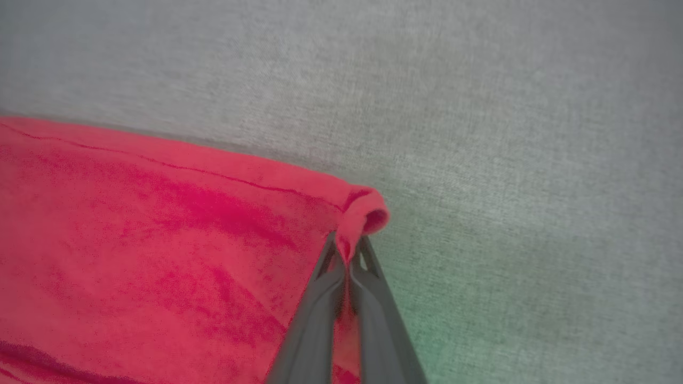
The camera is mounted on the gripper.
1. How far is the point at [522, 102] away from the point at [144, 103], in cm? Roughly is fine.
Just about 20 cm.
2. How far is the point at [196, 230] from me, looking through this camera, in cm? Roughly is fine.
It's 12 cm away.
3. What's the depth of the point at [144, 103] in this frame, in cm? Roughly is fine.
Estimated at 14 cm.
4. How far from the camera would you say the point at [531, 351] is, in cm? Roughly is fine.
I'd say 11 cm.
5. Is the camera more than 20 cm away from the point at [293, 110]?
no
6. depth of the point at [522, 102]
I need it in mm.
Estimated at 132 mm.
